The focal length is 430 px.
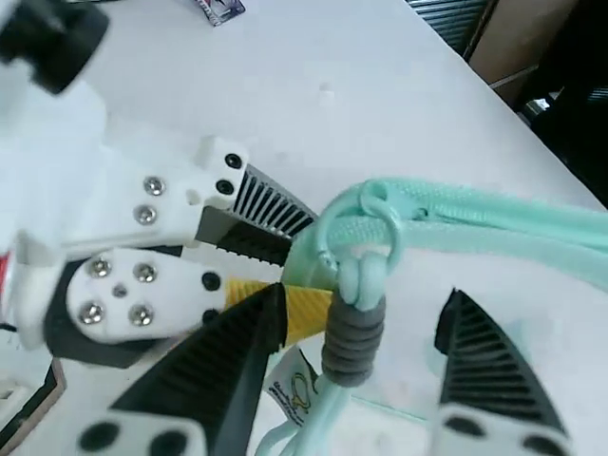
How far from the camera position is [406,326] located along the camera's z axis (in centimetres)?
34.0

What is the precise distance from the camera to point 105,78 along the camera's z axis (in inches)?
15.04

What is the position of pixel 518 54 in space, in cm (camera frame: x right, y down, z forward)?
(55.7, -47.2, 116.9)

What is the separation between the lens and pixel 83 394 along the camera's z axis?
26.0 cm

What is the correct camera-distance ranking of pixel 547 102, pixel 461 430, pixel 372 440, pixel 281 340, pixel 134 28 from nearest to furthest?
pixel 461 430 < pixel 281 340 < pixel 372 440 < pixel 134 28 < pixel 547 102

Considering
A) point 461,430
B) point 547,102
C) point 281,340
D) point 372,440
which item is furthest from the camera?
point 547,102

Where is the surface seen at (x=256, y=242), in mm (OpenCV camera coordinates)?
(-22, 6, 168)

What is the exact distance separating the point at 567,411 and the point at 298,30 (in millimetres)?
450

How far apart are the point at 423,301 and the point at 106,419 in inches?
12.11

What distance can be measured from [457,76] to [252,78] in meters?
0.248

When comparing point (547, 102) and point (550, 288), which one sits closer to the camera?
point (550, 288)

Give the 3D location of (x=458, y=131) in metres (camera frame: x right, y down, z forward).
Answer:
(0.157, -0.105, 0.465)

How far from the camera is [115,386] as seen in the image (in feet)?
0.877

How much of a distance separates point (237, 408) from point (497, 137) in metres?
0.464

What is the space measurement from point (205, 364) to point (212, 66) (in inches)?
15.14

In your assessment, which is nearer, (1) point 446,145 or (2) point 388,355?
(2) point 388,355

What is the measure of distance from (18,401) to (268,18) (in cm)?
42.3

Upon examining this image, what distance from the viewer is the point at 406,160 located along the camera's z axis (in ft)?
1.397

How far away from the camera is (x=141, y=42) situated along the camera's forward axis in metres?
0.414

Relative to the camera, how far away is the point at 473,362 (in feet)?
0.338

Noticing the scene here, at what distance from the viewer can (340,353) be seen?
0.121 m

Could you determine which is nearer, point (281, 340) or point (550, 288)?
point (281, 340)

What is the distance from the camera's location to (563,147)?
2.075 feet
